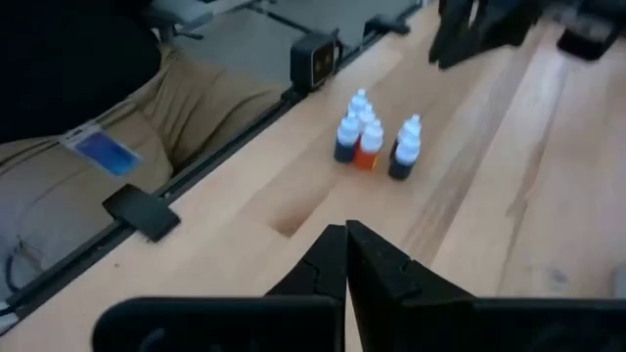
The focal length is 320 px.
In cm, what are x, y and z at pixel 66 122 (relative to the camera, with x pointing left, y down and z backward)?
(40.8, -9.1, -51.7)

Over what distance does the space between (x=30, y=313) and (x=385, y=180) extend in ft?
0.852

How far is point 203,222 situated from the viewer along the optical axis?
0.236 meters

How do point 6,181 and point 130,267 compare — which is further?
point 6,181

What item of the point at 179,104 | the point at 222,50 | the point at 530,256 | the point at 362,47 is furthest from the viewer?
the point at 222,50

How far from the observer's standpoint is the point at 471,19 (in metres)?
0.270

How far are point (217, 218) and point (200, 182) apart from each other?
0.040 meters

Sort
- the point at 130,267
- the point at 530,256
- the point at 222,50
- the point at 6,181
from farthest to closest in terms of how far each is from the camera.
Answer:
the point at 222,50, the point at 6,181, the point at 530,256, the point at 130,267

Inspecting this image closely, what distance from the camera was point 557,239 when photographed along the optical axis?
25.1 centimetres

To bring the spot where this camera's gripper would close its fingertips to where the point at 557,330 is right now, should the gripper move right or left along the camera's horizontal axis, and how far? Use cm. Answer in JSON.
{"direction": "right", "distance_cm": 1.7}

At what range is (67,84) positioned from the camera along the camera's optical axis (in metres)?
0.503

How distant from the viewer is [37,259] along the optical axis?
438 millimetres

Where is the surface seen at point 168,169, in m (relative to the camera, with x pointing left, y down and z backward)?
(0.260, -0.015, -0.564)

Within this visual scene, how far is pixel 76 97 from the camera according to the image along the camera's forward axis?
51.8 cm

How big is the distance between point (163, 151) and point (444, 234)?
1.734 ft

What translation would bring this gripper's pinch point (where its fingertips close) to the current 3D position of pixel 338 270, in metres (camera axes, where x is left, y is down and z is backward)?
(0.005, 0.002, 0.039)

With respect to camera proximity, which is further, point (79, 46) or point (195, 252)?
point (79, 46)

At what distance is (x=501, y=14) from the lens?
23.5 centimetres

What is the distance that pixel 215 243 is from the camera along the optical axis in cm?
22.6

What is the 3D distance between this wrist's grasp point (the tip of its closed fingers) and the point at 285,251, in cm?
12.6

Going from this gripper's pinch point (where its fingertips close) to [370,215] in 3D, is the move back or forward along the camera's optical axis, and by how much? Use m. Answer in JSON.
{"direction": "forward", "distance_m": 0.142}

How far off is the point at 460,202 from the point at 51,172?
55.8 cm

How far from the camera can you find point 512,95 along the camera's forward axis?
14.71 inches

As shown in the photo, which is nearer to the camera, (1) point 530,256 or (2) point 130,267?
(2) point 130,267

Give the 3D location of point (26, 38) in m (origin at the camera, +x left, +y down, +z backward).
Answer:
(0.409, -0.199, -0.449)

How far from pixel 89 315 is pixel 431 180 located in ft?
0.881

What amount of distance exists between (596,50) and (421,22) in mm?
288
